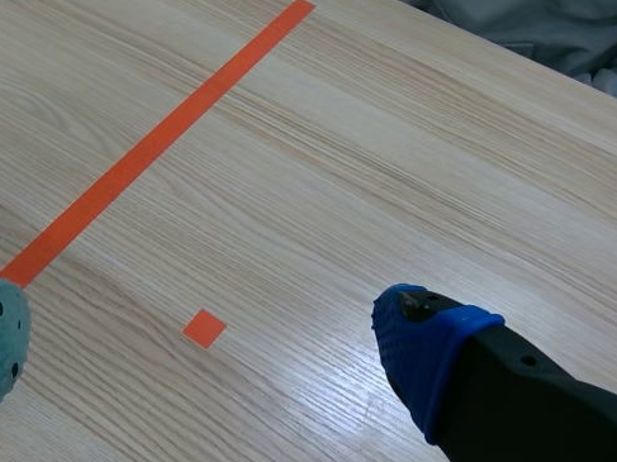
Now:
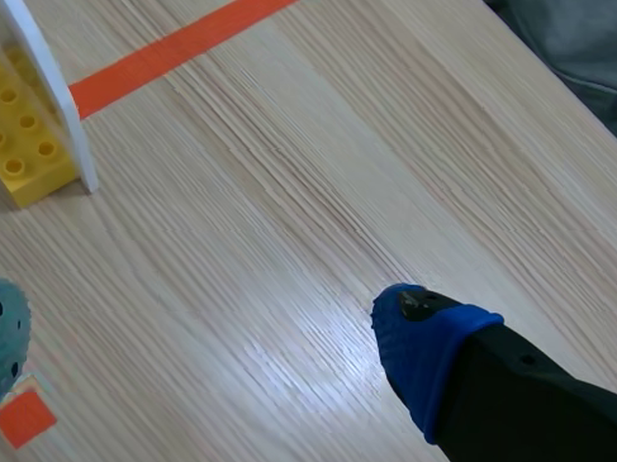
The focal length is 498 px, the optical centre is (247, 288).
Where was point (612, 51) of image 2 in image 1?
[517, 16]
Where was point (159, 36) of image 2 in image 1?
[201, 82]
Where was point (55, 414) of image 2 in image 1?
[222, 326]
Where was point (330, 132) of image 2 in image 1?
[338, 111]
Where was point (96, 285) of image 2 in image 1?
[220, 241]
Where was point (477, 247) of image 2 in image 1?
[469, 157]
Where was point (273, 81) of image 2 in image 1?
[287, 90]
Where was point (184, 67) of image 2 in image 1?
[225, 96]
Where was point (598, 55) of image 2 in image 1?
[508, 22]
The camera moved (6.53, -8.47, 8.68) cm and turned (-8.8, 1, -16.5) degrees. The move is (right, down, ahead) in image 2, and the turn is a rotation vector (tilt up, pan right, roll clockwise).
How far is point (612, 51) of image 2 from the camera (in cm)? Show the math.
In image 1: (517, 16)
Lens distortion: too large to triangulate
Depth ≈ 44.9 cm
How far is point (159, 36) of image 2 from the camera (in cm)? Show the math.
In image 1: (201, 82)
Lens distortion: small
Without the rotation = (201, 82) rotated by (8.8, -1, 16.5) degrees = (265, -20)
Parallax in x = 265 - 159 = 106 px
Pixels from centre = 265 - 247 = 18 px
Depth = (focal length * move right - pixels from centre * move ahead) / parallax = (498 * 6.53 - 18 * 8.68) / 106 = (3251.94 - 156.24) / 106 = 3095.7 / 106 = 29.2 cm
